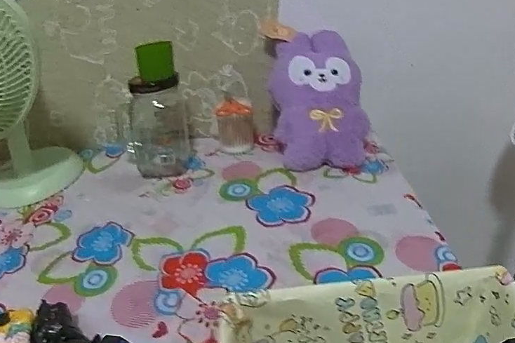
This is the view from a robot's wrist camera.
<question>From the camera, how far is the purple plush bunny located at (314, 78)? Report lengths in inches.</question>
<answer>23.2 inches</answer>
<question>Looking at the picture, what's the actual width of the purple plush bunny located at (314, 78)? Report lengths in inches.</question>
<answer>4.7 inches</answer>
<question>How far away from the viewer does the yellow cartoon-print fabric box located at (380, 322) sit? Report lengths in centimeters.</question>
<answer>28.1 centimeters</answer>
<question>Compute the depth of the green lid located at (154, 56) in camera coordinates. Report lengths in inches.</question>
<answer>19.9 inches</answer>
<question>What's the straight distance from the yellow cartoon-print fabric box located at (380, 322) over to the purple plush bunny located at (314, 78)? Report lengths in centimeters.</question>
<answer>41.1 centimeters</answer>
